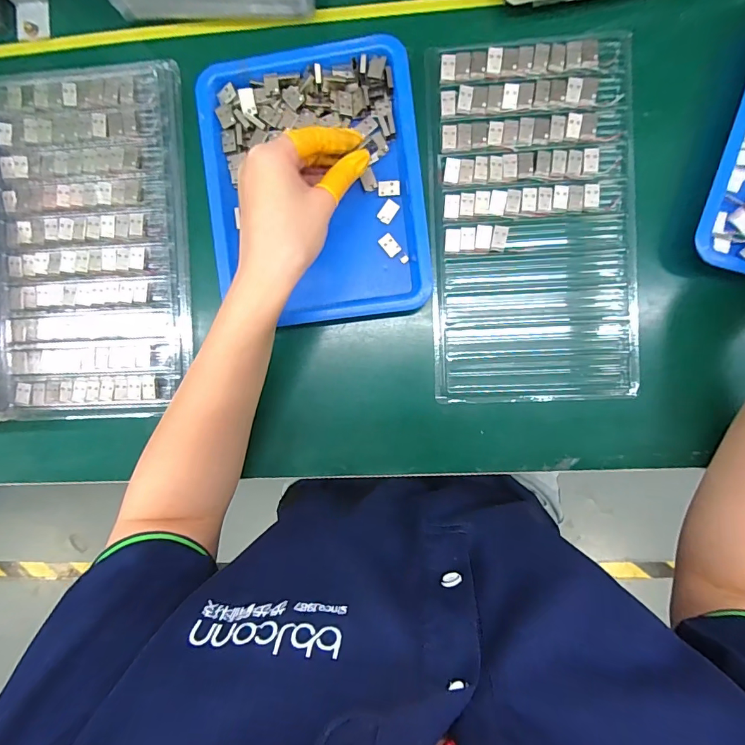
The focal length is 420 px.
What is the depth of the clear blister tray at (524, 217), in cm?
34.0
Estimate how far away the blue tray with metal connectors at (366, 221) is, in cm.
34.1
